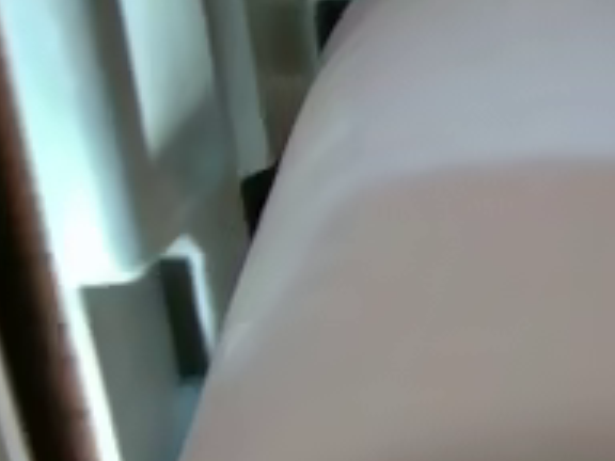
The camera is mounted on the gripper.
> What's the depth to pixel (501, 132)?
73 mm
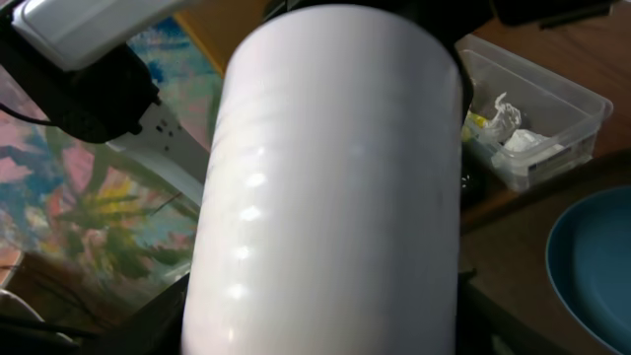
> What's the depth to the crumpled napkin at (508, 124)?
504 mm
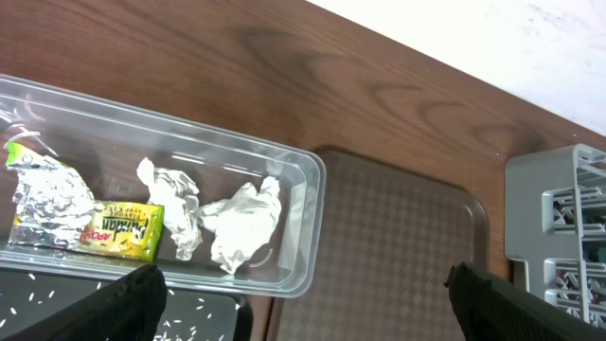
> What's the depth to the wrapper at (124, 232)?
305 mm
